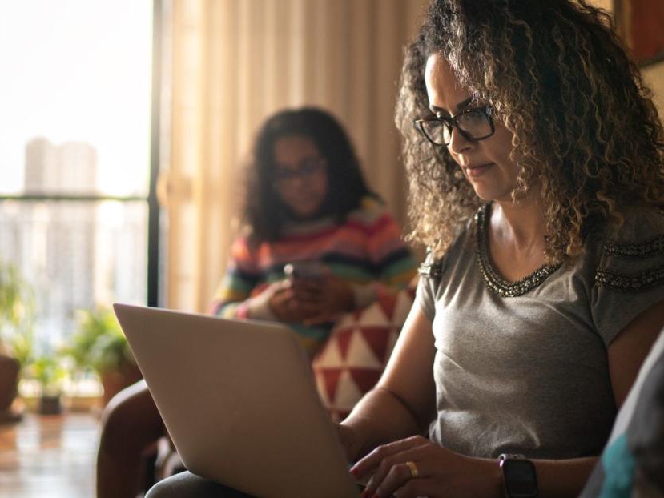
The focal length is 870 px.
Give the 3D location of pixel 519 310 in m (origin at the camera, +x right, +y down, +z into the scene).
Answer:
(0.25, 0.08, 1.16)

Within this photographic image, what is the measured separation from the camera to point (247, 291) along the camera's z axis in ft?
8.05

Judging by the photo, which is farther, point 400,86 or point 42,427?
point 42,427

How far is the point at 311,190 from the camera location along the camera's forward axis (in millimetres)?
2472

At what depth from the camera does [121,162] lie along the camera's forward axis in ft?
17.2

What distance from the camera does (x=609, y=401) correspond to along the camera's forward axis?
1094 millimetres

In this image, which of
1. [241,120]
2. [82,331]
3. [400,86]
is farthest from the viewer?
[82,331]

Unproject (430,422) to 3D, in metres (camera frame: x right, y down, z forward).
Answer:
(0.16, 0.28, 1.43)

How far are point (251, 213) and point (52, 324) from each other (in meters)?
3.34

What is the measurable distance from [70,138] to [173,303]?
1.85 meters

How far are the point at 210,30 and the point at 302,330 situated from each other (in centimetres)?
201

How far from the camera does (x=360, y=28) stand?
151 inches

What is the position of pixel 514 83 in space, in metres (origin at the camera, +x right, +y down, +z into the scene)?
(0.24, -0.22, 1.16)

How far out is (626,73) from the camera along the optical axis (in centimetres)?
120

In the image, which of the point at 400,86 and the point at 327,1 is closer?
the point at 400,86

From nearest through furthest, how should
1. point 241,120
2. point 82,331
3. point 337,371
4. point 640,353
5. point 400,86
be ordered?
point 640,353, point 400,86, point 337,371, point 241,120, point 82,331

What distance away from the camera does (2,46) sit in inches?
199

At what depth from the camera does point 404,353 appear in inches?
54.5

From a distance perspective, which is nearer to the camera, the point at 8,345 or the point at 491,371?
the point at 491,371

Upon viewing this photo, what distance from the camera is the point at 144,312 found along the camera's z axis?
107cm

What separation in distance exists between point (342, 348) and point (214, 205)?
1.92 meters

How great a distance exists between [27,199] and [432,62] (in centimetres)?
370

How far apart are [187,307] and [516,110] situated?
280 cm
